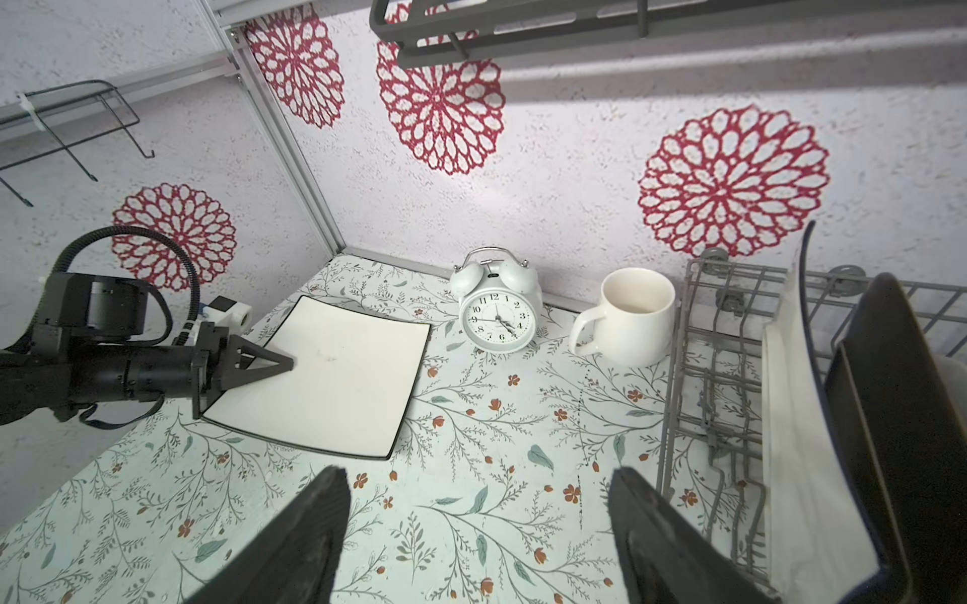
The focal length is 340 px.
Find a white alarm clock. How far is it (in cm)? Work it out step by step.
Position in the image: (495, 288)
Edges: (459, 310), (539, 287)
Size in the image = √((539 - 459)² + (310 - 287)²) = 83 px
Real size ≈ 10.5 cm
Depth = focal length · real size / size in the image = 340 · 10.5 / 83 = 43.0 cm
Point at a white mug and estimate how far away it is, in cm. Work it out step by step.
Position in the image: (632, 317)
Edges: (615, 362), (635, 268)
Size in the image = √((635 - 615)² + (362 - 268)²) = 96 px
Real size ≈ 11.3 cm
Depth = focal length · real size / size in the image = 340 · 11.3 / 96 = 40.0 cm
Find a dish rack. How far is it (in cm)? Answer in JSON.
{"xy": [730, 296], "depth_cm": 42.8}
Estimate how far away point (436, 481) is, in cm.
37.6
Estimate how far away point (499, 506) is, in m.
0.347
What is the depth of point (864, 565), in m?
0.118
